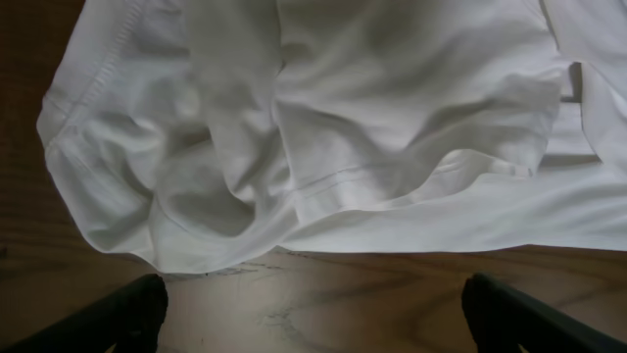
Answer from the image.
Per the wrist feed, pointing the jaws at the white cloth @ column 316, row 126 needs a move up.
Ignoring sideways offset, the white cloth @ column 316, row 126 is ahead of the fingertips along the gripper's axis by 4.2in.
